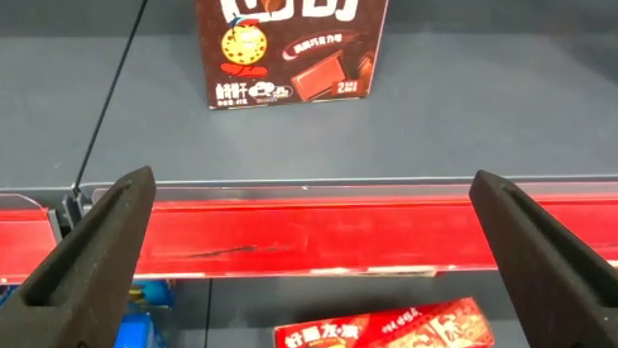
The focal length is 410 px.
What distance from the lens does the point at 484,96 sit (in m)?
0.26

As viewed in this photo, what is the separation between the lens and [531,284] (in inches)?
3.76

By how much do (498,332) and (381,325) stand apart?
22.2cm

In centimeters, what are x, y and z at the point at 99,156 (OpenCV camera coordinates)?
(-11.0, -0.9, 21.1)

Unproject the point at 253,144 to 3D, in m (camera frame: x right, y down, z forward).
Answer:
(-0.030, -0.016, 0.223)

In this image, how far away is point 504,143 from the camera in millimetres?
236

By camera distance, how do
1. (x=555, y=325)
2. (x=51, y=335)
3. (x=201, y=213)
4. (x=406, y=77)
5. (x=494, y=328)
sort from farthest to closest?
1. (x=494, y=328)
2. (x=406, y=77)
3. (x=201, y=213)
4. (x=555, y=325)
5. (x=51, y=335)

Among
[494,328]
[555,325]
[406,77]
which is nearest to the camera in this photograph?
[555,325]

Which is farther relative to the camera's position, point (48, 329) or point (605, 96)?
point (605, 96)

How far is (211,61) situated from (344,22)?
0.229ft

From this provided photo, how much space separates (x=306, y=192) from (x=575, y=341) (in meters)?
0.14

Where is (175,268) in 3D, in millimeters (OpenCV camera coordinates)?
(-70, 50, 211)

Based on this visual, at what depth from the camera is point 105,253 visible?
0.09 meters

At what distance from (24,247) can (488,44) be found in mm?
313

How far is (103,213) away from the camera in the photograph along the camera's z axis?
0.312 ft

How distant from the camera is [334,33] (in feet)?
0.70

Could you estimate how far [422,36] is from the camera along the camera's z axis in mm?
298

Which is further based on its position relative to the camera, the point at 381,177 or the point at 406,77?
the point at 406,77

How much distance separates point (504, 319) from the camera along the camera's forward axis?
59.8cm

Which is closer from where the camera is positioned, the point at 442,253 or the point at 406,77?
the point at 442,253

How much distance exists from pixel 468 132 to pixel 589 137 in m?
0.07

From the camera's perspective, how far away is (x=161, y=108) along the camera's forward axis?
23.7cm

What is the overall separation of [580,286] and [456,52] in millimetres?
234
